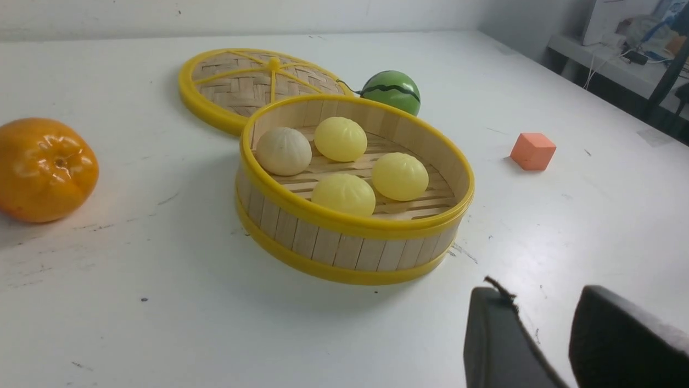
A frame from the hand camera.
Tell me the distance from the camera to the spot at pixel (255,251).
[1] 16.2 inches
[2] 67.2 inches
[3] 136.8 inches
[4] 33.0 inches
[1]
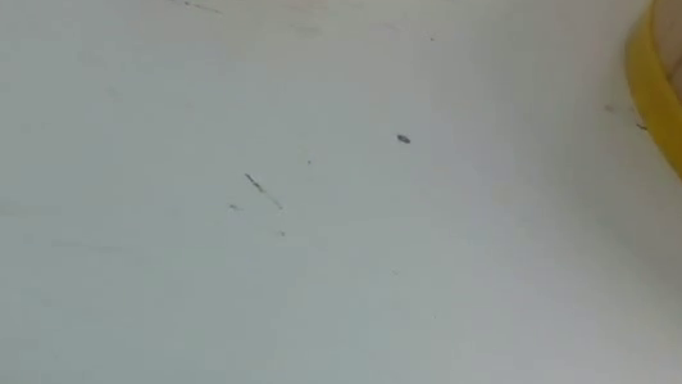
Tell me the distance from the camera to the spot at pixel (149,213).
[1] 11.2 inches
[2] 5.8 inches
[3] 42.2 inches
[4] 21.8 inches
[1]
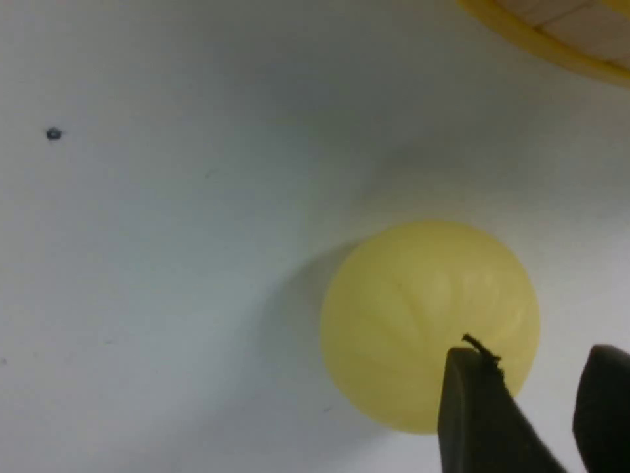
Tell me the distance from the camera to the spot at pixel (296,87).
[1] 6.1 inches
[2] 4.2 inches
[1]
